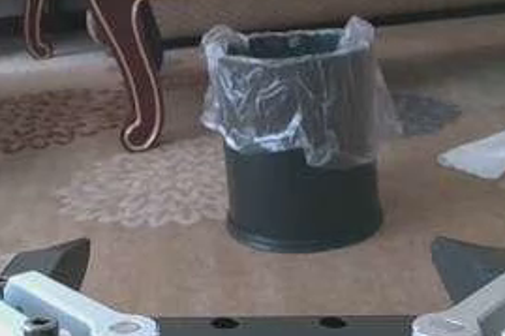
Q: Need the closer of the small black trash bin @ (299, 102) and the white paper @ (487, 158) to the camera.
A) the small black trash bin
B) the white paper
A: A)
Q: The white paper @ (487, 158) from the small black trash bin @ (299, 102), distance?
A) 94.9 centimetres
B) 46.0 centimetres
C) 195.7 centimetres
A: B)
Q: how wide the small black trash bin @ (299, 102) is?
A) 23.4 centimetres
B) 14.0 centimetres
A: A)
